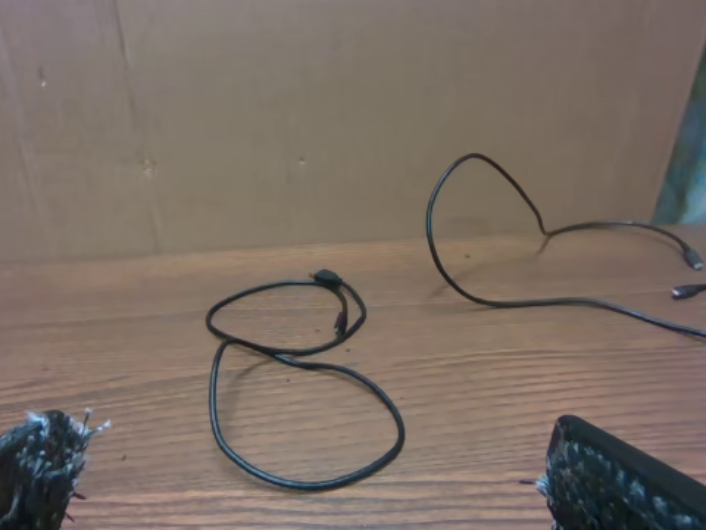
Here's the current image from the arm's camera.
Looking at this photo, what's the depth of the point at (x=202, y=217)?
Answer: 23.9 in
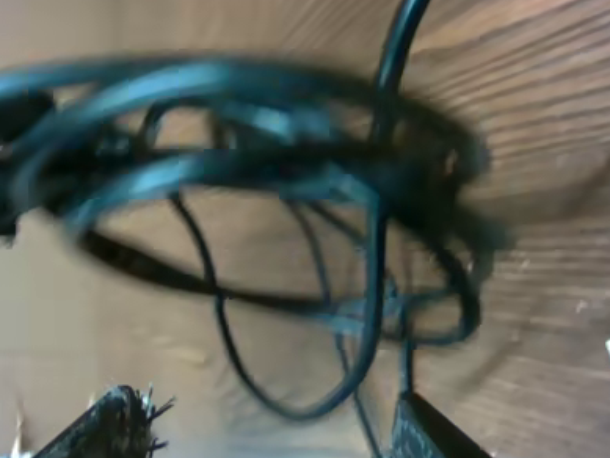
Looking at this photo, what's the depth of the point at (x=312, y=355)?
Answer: 10.9 in
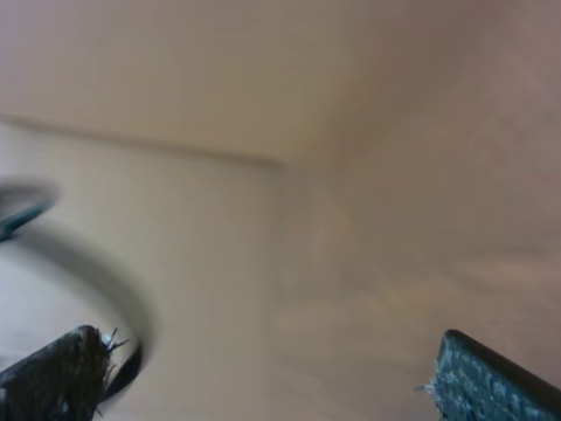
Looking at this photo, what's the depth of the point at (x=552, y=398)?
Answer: 2.5 in
